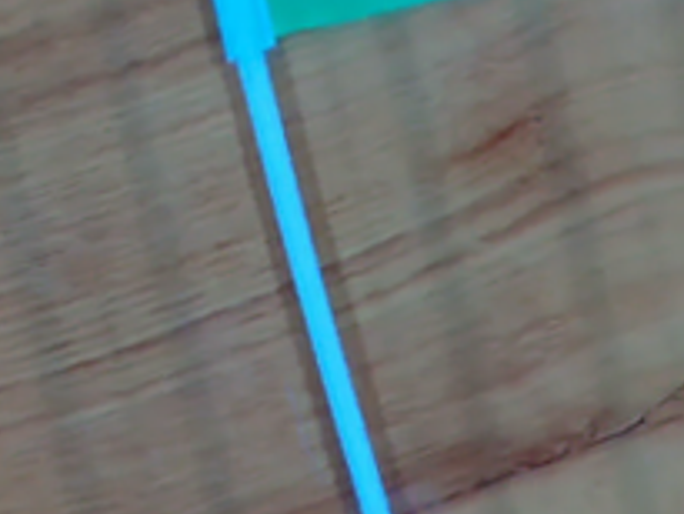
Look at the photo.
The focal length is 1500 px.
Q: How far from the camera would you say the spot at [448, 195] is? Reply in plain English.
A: 0.439 meters.
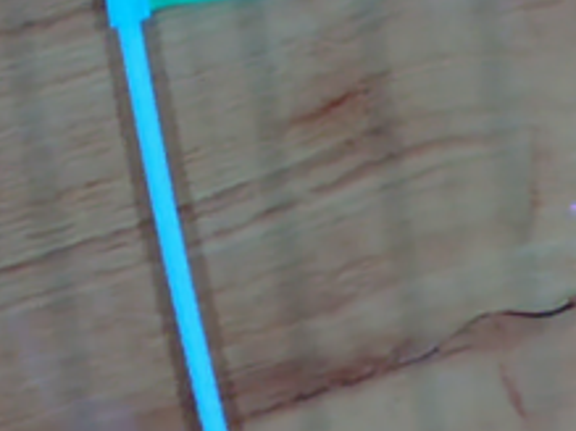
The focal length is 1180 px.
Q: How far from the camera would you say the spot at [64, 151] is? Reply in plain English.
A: 0.398 meters.
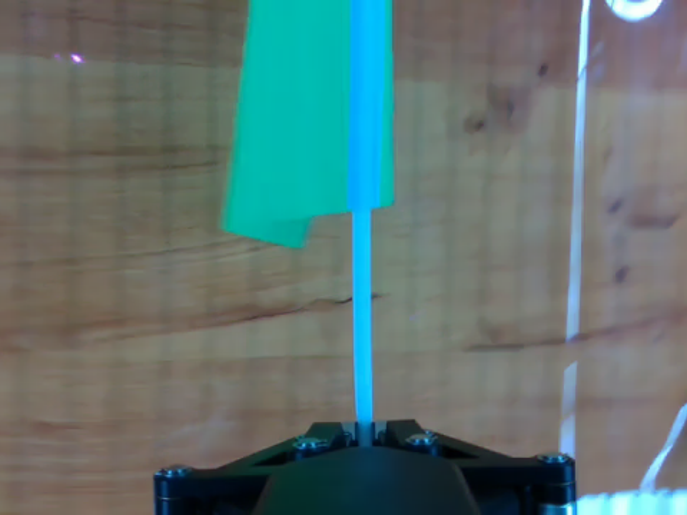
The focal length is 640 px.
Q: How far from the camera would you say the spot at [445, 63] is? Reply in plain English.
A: 0.657 meters.
